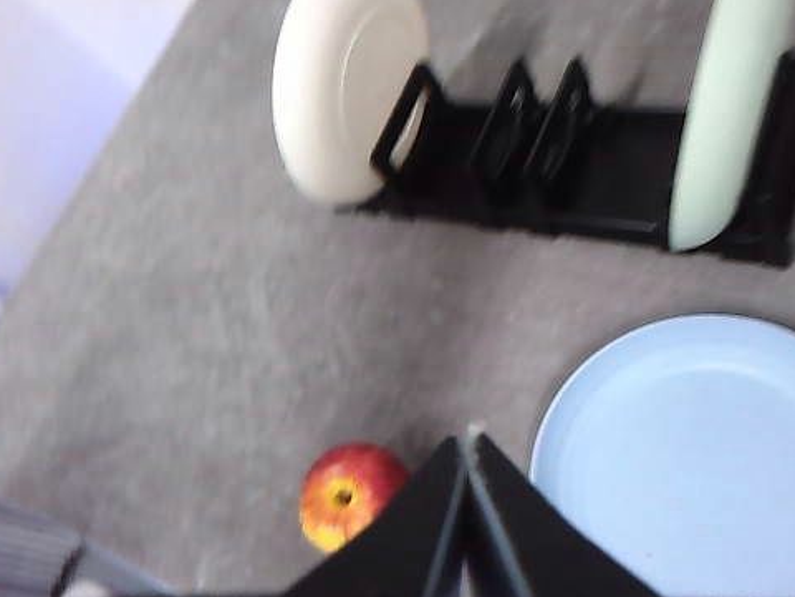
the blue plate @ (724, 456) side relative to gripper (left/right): right
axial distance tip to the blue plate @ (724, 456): 263 millimetres
